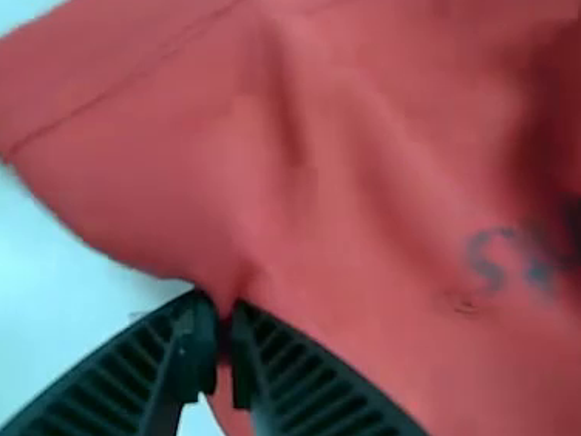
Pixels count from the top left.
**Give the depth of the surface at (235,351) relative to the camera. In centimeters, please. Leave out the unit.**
12.2

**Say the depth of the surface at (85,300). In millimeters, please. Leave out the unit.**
173

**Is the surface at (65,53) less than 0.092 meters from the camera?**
no

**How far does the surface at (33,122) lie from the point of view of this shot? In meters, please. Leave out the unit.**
0.150

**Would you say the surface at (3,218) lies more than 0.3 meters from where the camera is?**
no

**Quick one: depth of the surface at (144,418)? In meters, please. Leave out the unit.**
0.098

